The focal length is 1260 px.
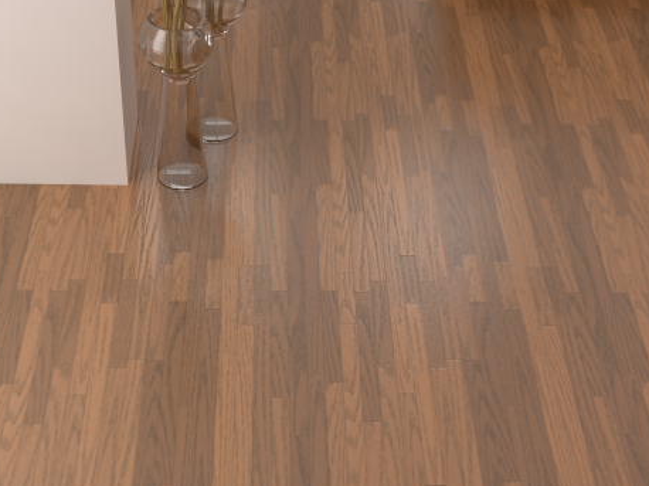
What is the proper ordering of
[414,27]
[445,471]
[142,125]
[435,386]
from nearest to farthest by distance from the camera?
[445,471]
[435,386]
[142,125]
[414,27]

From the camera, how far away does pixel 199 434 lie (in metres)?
3.00

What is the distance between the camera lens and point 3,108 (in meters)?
3.51

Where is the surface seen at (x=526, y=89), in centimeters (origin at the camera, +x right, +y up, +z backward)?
(68, 51, -418)

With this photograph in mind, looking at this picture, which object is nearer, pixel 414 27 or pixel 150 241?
pixel 150 241

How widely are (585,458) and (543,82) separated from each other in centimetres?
162

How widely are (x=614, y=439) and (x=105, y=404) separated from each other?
1229 millimetres

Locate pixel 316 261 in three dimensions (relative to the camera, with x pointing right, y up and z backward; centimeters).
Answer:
(-2, -5, -348)

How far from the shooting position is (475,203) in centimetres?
370

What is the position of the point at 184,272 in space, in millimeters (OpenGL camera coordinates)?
(-375, -79, -3424)

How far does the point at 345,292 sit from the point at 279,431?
0.51 m

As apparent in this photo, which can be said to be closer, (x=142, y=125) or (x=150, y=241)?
(x=150, y=241)

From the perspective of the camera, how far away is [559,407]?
3104mm

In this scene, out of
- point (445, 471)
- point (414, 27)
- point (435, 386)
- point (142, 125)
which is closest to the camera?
point (445, 471)

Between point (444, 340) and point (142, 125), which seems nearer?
point (444, 340)

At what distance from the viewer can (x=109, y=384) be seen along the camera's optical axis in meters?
3.11

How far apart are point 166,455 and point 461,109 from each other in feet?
5.46

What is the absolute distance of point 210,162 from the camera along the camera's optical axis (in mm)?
3801

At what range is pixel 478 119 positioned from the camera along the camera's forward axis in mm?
4032

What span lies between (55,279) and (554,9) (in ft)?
7.22

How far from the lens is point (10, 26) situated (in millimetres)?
3342

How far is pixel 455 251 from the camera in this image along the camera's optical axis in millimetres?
3536

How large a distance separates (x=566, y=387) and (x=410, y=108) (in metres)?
1.26
